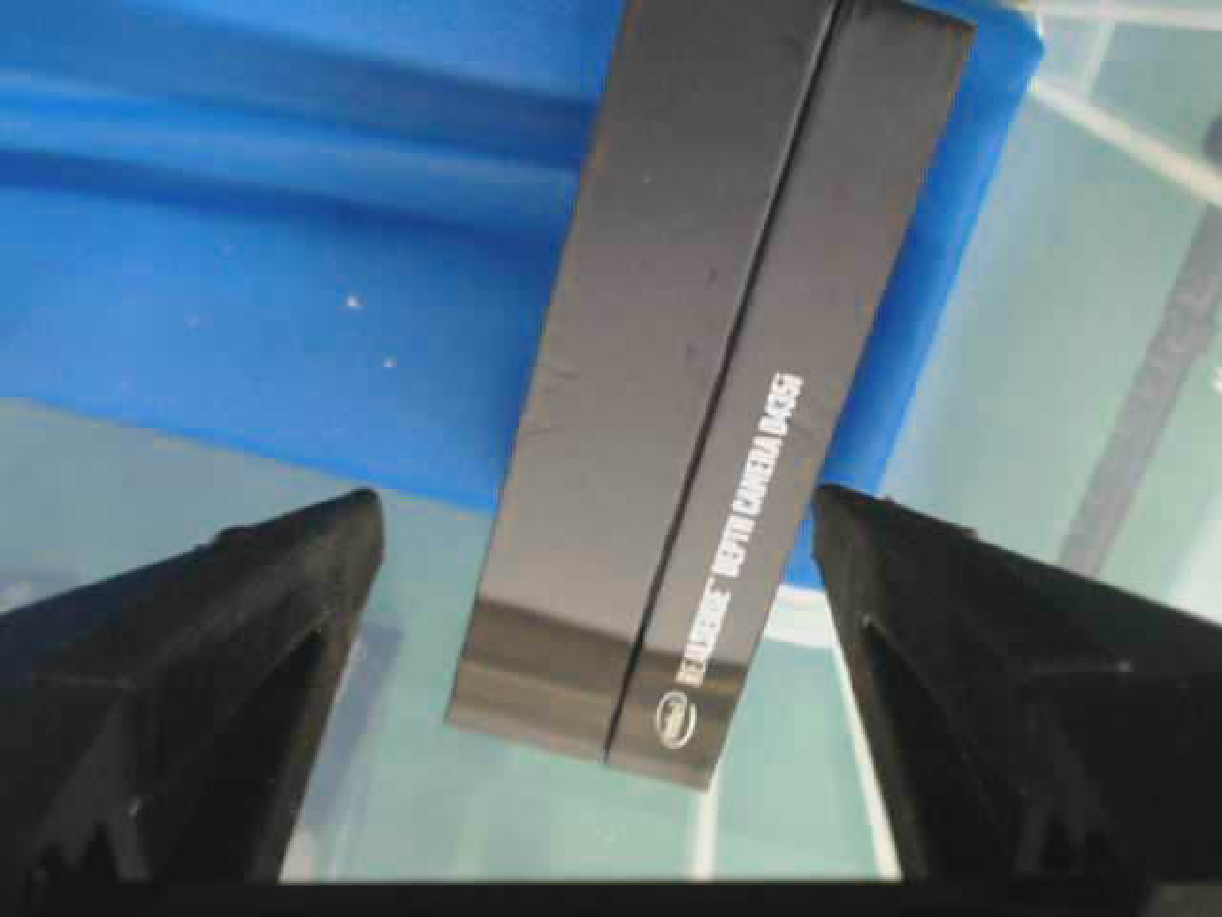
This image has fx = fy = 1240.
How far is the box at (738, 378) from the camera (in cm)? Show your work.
Physical span ≈ 5.1 cm
Opposite edges: (545, 329), (843, 406)
Span in the image = √((843 - 545)² + (406 - 329)²) = 308 px
Distance = focal length × physical span / span in the image = 1240 × 5.1 / 308 = 20.5 cm
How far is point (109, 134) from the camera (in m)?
0.29
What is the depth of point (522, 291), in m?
0.29
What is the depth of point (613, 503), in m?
0.22
